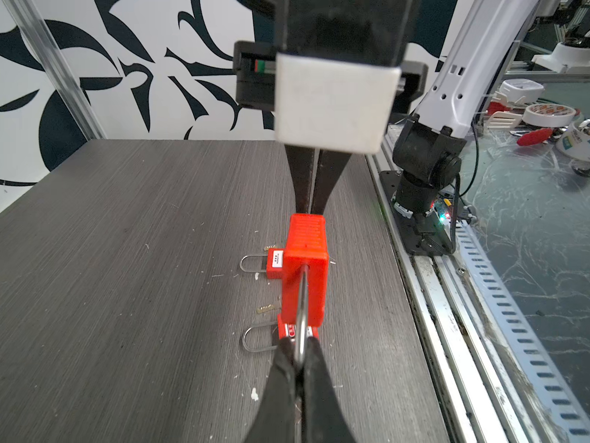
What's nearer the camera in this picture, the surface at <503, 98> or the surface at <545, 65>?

the surface at <503, 98>

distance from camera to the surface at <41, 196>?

0.498 m

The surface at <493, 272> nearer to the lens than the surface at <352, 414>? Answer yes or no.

no

